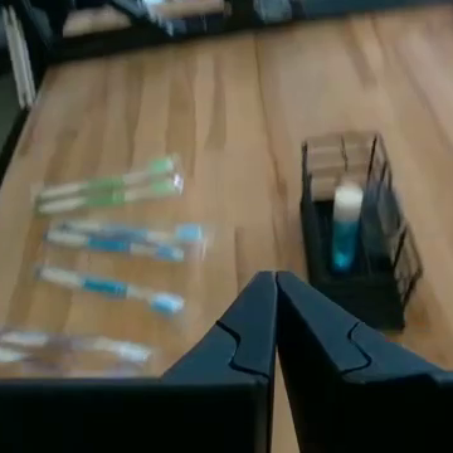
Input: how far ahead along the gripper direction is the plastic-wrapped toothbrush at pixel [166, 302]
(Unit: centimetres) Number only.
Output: 26.6
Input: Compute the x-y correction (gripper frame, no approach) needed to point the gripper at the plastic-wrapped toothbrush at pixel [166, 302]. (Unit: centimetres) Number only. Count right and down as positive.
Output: (-8.9, 16.8)
